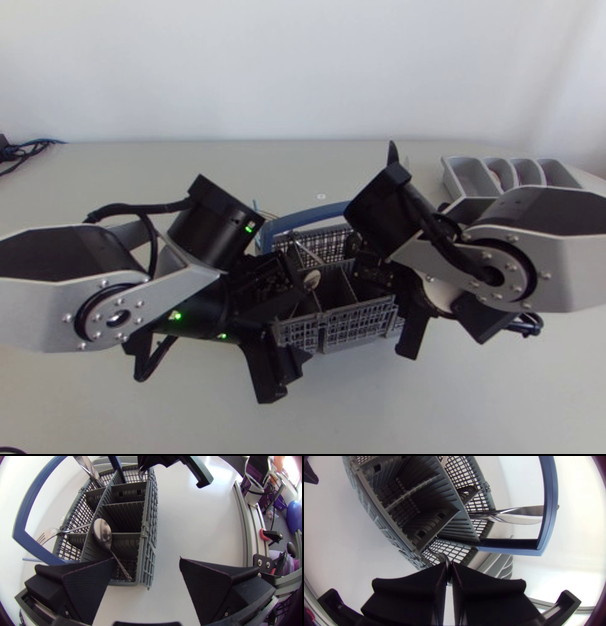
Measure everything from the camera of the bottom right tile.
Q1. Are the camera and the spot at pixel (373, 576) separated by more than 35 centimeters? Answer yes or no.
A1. no

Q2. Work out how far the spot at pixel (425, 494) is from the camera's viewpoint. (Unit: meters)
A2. Depth: 0.145 meters.

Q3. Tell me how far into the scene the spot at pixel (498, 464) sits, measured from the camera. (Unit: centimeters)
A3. Roughly 46.2 centimeters.

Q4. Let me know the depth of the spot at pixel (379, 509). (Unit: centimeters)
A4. The camera is 6.5 centimeters from the spot at pixel (379, 509).

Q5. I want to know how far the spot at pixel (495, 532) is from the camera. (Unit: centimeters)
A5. It's 44.6 centimeters away.

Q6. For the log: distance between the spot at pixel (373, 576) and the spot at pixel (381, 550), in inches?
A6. Roughly 2.2 inches.

